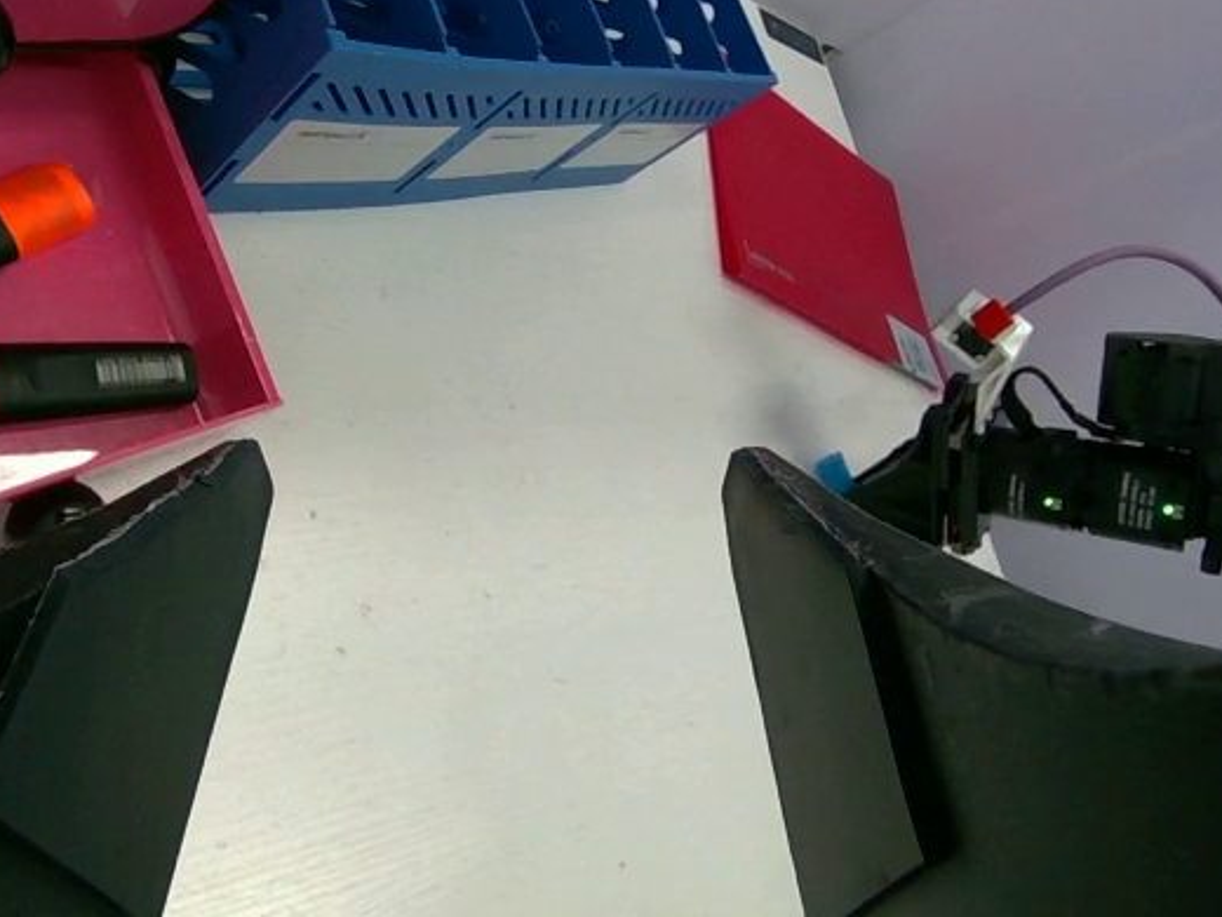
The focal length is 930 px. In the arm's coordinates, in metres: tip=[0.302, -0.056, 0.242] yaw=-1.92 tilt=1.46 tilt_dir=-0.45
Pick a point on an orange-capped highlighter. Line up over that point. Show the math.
Orange-capped highlighter: pixel (22, 212)
Going straight down, the gripper lands at: (49, 678)
Offset right in the image ≈ -0.056 m
Offset up in the image ≈ 0.139 m
Image right, in the arm's axes = (cos(yaw), sin(yaw)) = (cos(-1.92), sin(-1.92)) = (-0.342, -0.940)
Image up, in the arm's axes = (-sin(yaw), cos(yaw)) = (0.940, -0.342)
Move = offset right × image right + offset up × image up = -0.056 × (-0.342, -0.940) + 0.139 × (0.940, -0.342) = (0.150, 0.005) m
Target = tip + move = (0.302, -0.056) + (0.150, 0.005) = (0.452, -0.051) m
Length of the move = √(0.150² + 0.005²) = 0.150 m
Lined up to begin with (within 0.02 m)? 0.150 ≥ 0.02, so no
